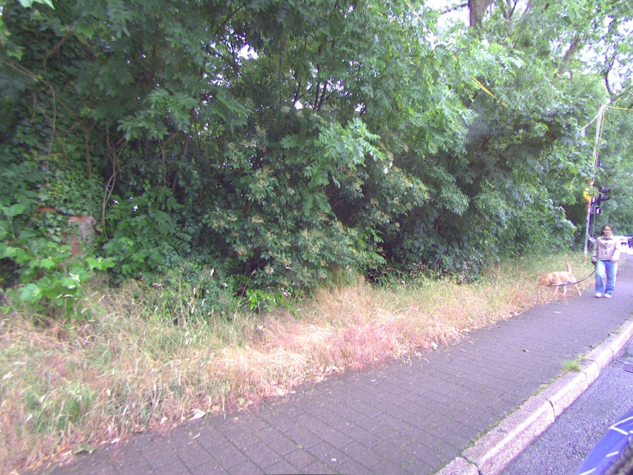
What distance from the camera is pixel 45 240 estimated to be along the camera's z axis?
359 cm

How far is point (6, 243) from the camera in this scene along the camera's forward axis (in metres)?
3.31

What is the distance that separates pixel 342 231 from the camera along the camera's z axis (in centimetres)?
573

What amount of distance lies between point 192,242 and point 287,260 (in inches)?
48.7

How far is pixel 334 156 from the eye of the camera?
148 inches

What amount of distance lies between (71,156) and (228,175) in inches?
63.4

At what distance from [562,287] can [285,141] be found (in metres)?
8.10

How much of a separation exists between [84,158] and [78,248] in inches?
35.4

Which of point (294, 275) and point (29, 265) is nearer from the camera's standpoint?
point (29, 265)

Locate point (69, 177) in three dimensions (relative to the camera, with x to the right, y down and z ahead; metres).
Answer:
(-2.49, -0.58, 3.89)

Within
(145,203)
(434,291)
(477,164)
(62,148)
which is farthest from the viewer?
(477,164)

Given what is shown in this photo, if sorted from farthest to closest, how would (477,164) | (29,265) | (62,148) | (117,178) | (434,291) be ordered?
1. (477,164)
2. (434,291)
3. (117,178)
4. (62,148)
5. (29,265)

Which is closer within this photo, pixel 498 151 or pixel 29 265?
pixel 29 265

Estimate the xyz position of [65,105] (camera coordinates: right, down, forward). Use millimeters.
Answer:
(-2278, -1157, 3503)

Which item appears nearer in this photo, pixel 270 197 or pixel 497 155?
pixel 270 197

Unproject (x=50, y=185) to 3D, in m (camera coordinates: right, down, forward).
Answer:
(-2.61, -0.50, 3.80)

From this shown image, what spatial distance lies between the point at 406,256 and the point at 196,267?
500 cm

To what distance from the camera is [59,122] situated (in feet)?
12.5

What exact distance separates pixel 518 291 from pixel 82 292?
699cm

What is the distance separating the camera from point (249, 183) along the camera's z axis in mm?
4203

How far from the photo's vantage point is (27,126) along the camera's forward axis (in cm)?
373

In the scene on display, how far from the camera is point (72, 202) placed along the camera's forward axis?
12.8 feet

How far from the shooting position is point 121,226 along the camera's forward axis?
422 centimetres
